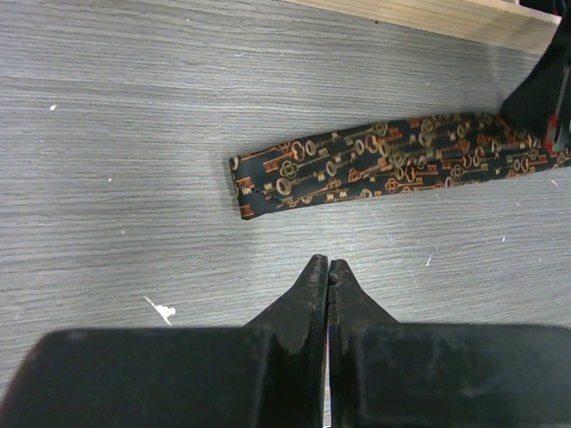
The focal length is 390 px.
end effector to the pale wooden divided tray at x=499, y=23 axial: 19.7 cm.
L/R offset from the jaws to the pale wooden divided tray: Right: 12.0 cm.
